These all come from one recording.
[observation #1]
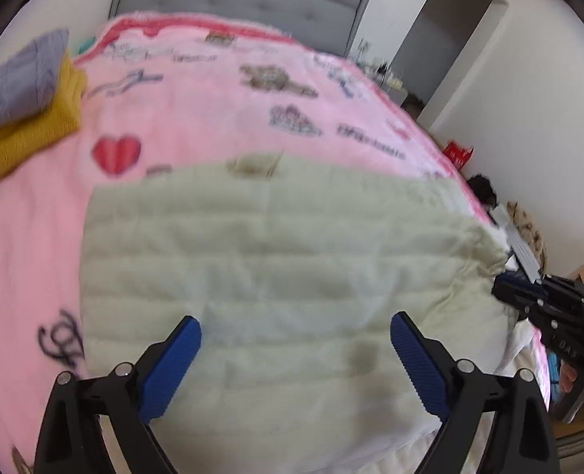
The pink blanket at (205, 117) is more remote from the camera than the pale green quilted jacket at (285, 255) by 0.207 meters.
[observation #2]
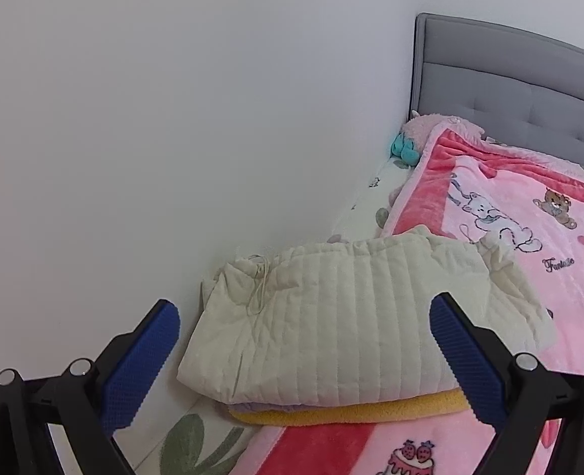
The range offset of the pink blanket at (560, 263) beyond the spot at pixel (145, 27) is 0.409 meters.
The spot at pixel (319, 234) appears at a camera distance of 0.813 meters.
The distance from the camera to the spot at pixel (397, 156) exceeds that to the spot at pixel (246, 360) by 0.896 meters.
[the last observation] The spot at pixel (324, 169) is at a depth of 0.730 meters.
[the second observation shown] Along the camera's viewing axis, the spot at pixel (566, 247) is 0.685 meters out.
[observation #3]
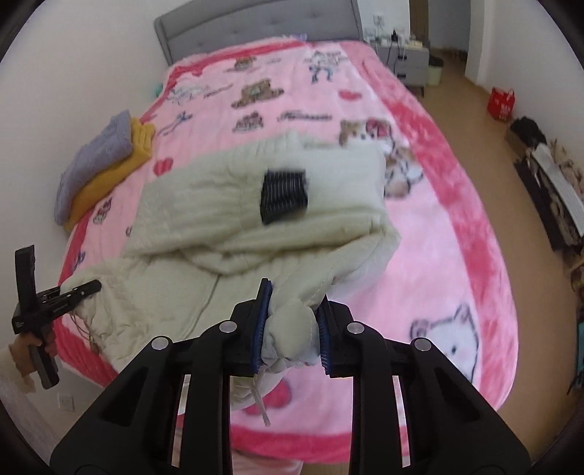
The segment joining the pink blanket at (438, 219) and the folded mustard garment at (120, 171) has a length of 0.922 meters.
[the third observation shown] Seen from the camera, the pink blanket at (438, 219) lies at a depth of 0.344 meters.
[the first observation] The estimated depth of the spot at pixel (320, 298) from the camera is 0.124 meters.
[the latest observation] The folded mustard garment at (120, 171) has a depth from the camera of 0.602 meters.
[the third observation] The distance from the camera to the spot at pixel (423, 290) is 0.291 meters.
